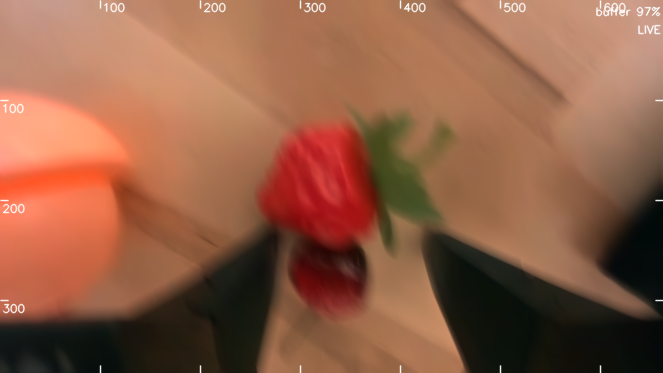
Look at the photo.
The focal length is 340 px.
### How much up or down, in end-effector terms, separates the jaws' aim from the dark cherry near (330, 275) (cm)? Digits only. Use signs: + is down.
0.5

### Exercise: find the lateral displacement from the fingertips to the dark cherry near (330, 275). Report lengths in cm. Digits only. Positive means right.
-1.0

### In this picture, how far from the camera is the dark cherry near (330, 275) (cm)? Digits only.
10.1

